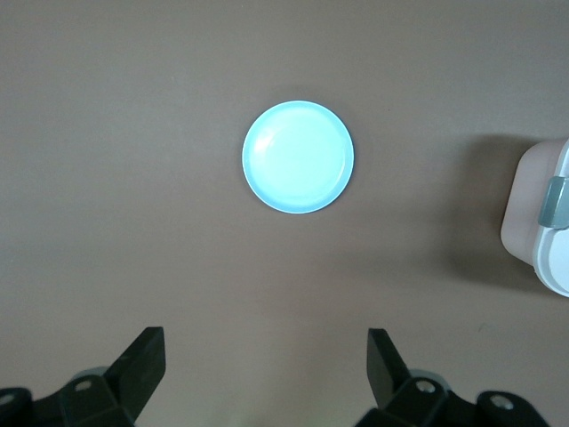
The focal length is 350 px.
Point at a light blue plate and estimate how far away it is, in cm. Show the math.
Position in the image: (298, 157)
Edge pixels: (298, 100), (298, 213)
Apparent span = 213 - 100 = 113 px
Real span ≈ 18.7 cm
Depth = focal length × real span / apparent span = 350 × 18.7 / 113 = 57.9 cm
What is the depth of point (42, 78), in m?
0.593
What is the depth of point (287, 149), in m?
0.584
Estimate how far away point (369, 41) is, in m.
0.559
